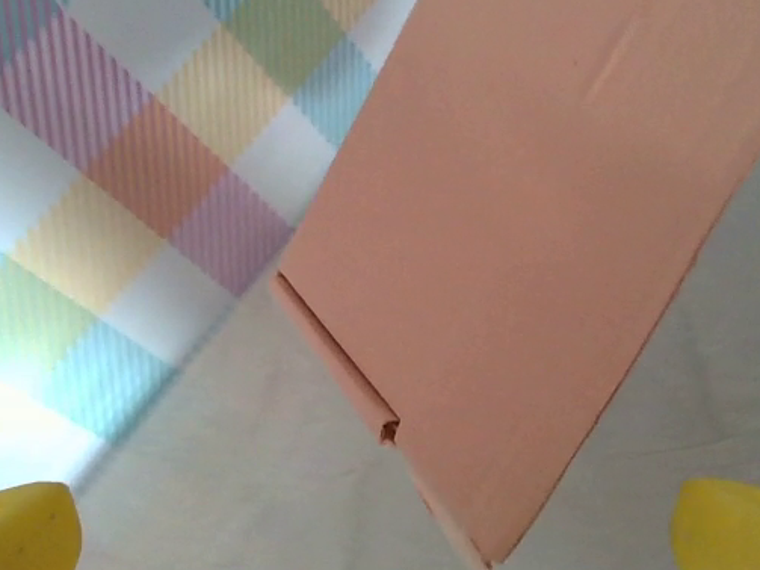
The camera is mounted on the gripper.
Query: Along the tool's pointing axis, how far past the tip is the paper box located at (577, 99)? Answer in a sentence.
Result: The forward offset of the paper box located at (577, 99) from the gripper's fingertips along the approach axis is 67 mm.
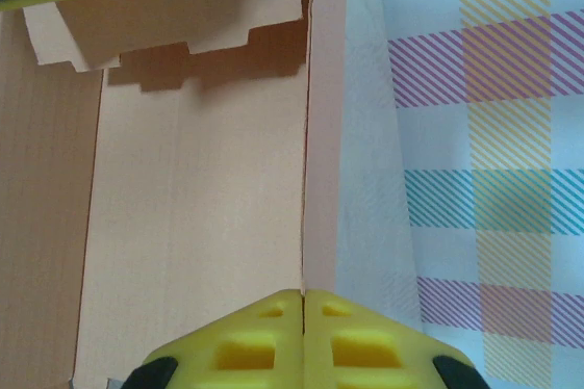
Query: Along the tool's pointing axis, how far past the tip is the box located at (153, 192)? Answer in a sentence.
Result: The forward offset of the box located at (153, 192) from the gripper's fingertips along the approach axis is 65 mm.
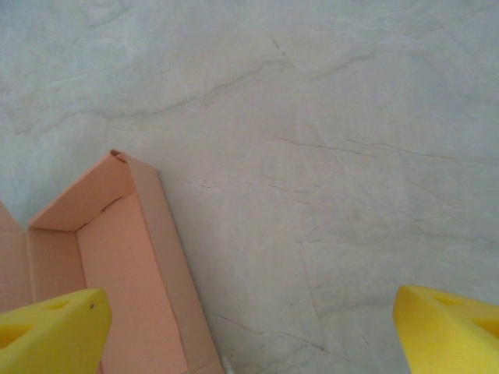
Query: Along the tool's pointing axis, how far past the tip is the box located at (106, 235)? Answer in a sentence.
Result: The forward offset of the box located at (106, 235) from the gripper's fingertips along the approach axis is 142 mm.
